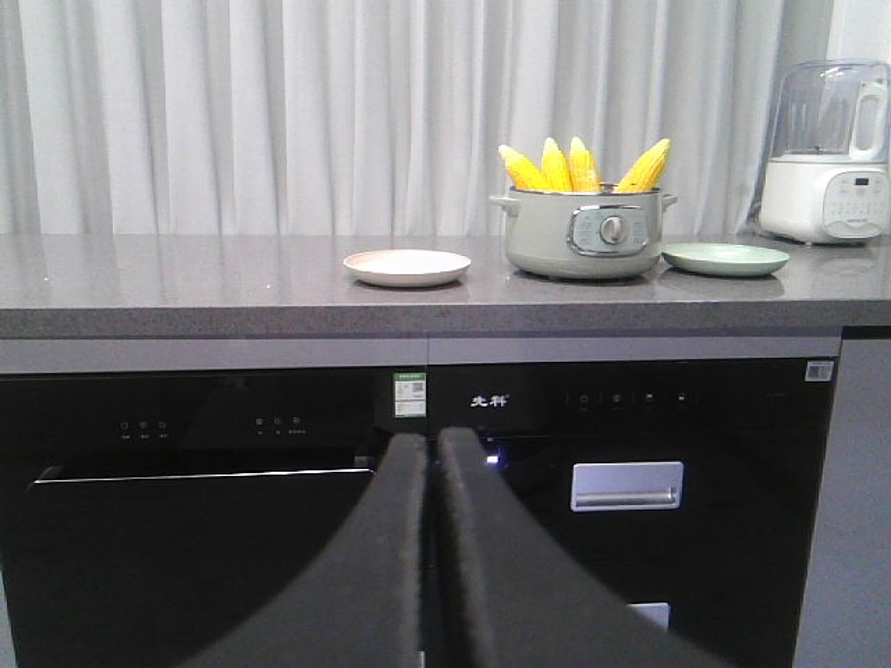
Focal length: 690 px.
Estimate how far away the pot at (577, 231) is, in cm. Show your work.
Real span ≈ 22.9 cm
Edges: (506, 231), (660, 231)
Span in the image = 660 - 506 = 154 px
Distance from the camera = focal length · real span / span in the image = 690 · 22.9 / 154 = 102.6 cm
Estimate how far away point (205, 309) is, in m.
0.882
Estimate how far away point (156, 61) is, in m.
1.408
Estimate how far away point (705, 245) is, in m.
1.236
